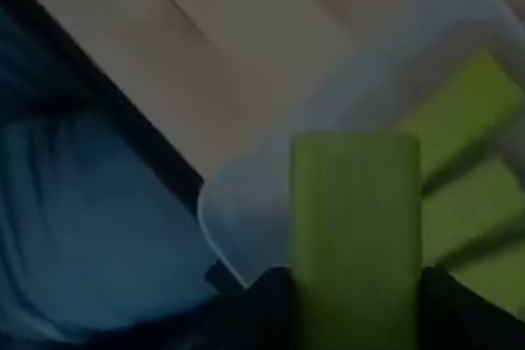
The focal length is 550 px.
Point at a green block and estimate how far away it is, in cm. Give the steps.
Position in the image: (481, 200)
Endpoints: (452, 183), (480, 236)
Size in pixels = sqrt((480 - 452)**2 + (236 - 183)**2) = 60 px
Actual size ~ 2.3 cm
Depth = focal length * actual size / size in pixels = 550 * 2.3 / 60 = 21.1 cm
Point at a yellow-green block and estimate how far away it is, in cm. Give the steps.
Position in the image: (474, 103)
Endpoints: (437, 90), (479, 140)
Size in pixels = sqrt((479 - 437)**2 + (140 - 90)**2) = 65 px
Actual size ~ 2.4 cm
Depth = focal length * actual size / size in pixels = 550 * 2.4 / 65 = 20.3 cm
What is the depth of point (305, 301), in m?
0.10
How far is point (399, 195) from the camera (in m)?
0.10
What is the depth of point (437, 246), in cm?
21.9
